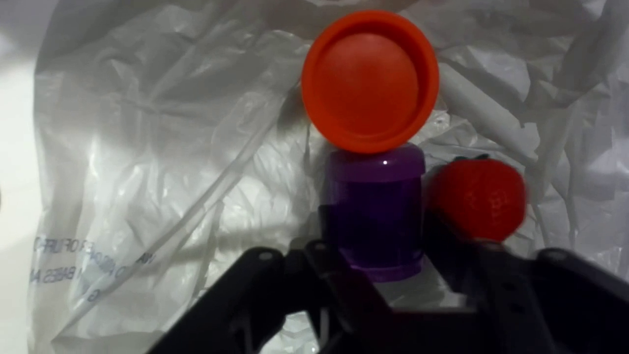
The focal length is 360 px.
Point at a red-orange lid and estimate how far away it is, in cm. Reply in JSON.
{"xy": [370, 74], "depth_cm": 12.8}
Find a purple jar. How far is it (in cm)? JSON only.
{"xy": [370, 212], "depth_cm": 14.7}
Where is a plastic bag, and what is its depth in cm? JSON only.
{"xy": [182, 148], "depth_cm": 16.2}
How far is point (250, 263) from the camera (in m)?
0.114
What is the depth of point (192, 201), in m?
0.169
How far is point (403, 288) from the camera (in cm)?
18.5
